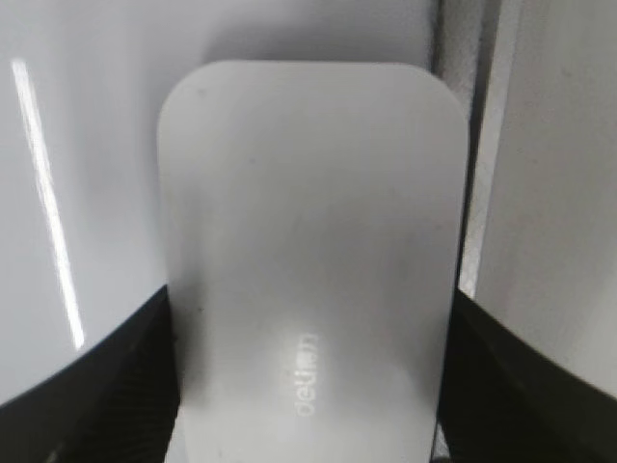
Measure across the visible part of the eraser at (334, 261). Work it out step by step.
True size ≈ 6.0 cm
Edges: (169, 261), (456, 261)
Apparent size = 456 - 169 = 287 px
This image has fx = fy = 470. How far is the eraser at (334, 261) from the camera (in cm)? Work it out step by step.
Distance = focal length * true size / apparent size = 470 * 6.0 / 287 = 9.8 cm
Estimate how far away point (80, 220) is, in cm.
14.6
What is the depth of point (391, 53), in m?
0.12
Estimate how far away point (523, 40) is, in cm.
12.2
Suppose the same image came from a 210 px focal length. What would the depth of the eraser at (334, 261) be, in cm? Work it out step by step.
Distance = focal length * true size / apparent size = 210 * 6.0 / 287 = 4.4 cm
